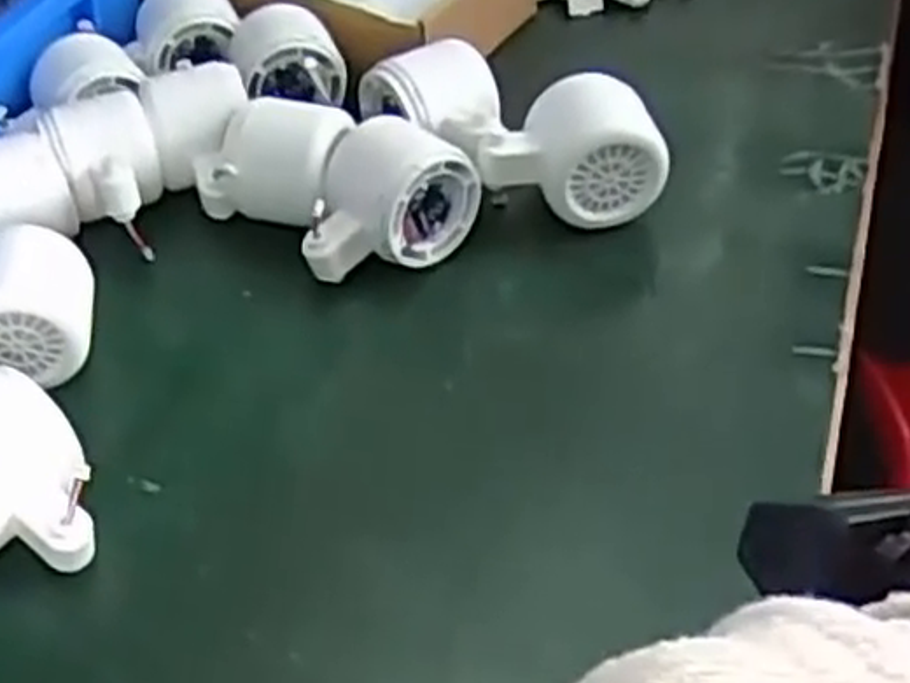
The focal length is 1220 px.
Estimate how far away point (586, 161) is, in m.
0.54
